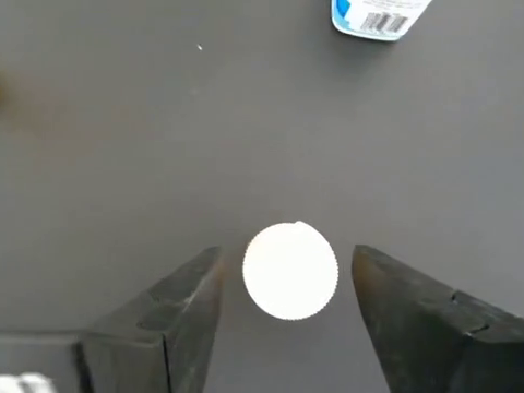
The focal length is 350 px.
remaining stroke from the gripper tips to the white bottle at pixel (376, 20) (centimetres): 7.6
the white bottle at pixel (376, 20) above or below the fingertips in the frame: above
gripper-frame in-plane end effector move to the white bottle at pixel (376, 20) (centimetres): 4.4 right, 7.5 up
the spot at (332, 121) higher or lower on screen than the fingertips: higher
